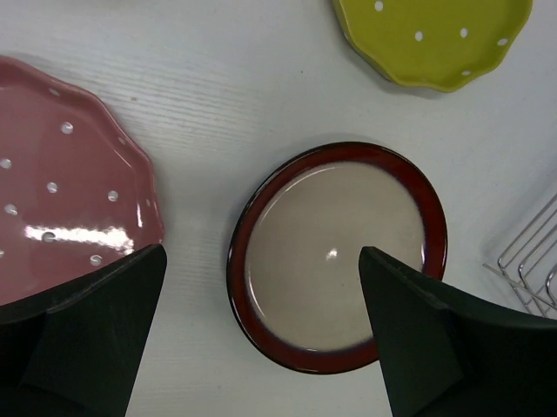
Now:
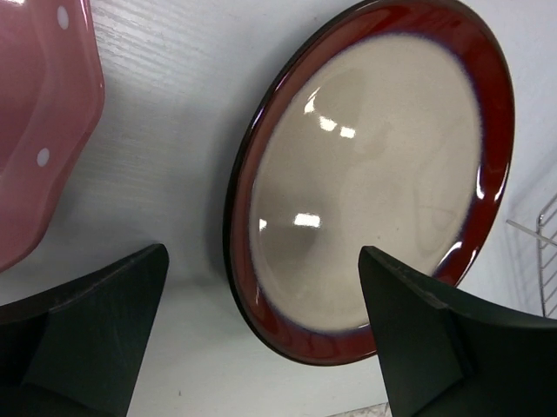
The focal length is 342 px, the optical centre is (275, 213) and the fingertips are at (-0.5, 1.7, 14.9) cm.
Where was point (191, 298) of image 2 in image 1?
[212, 321]
